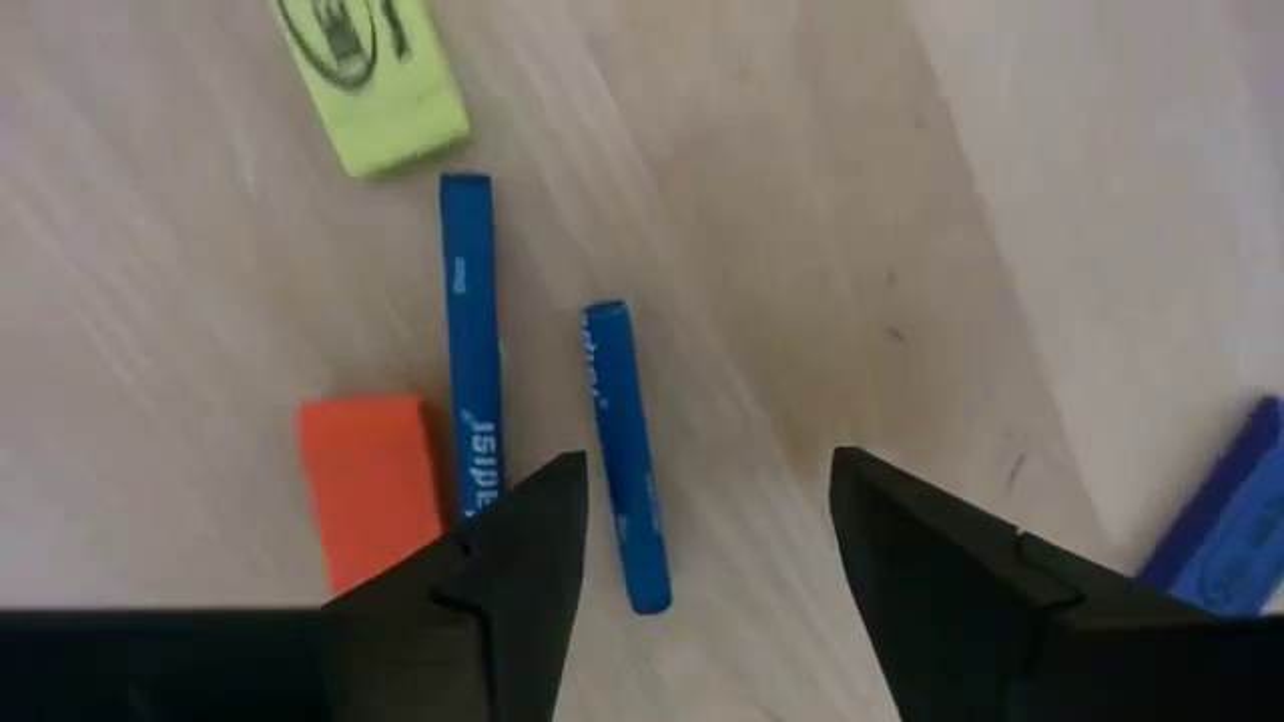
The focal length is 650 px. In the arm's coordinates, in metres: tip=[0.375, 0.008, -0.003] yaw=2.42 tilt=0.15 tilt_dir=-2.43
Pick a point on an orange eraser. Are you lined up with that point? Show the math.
Orange eraser: pixel (372, 488)
Spot straight below the gripper: (703, 459)
Gap right in the image ~ -0.056 m
Gap up in the image ~ -0.003 m
Image right, in the arm's axes = (cos(yaw), sin(yaw)) = (cos(2.42), sin(2.42)) = (-0.751, 0.661)
Image up, in the arm's axes = (-sin(yaw), cos(yaw)) = (-0.661, -0.751)
Move = gap right * image right + gap up * image up = -0.056 * (-0.751, 0.661) + (-0.003) * (-0.661, -0.751) = (0.044, -0.035) m
Goal = tip + move = (0.375, 0.008) + (0.044, -0.035) = (0.419, -0.027) m
Length of the move = sqrt(0.044**2 + (-0.035)**2) = 0.056 m
Lined up (within 0.02 m)? 0.056 >= 0.02, so no
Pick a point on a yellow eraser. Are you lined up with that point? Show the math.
Yellow eraser: pixel (372, 83)
Spot straight below the gripper: (703, 459)
Gap right in the image ~ -0.052 m
Gap up in the image ~ 0.062 m
Image right, in the arm's axes = (cos(yaw), sin(yaw)) = (cos(2.42), sin(2.42)) = (-0.751, 0.661)
Image up, in the arm's axes = (-sin(yaw), cos(yaw)) = (-0.661, -0.751)
Move = gap right * image right + gap up * image up = -0.052 * (-0.751, 0.661) + 0.062 * (-0.661, -0.751) = (-0.002, -0.081) m
Goal = tip + move = (0.375, 0.008) + (-0.002, -0.081) = (0.373, -0.073) m
Length of the move = sqrt((-0.002)**2 + (-0.081)**2) = 0.081 m
Lined up (within 0.02 m)? 0.081 >= 0.02, so no
